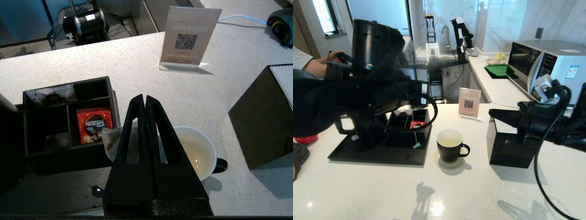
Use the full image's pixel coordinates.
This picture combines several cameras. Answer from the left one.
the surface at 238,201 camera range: 0.379 m
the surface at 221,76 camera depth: 0.509 m
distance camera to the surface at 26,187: 0.358 m
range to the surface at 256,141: 0.370 m
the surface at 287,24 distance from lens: 0.534 m
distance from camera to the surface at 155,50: 0.542 m
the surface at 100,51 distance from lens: 0.534 m
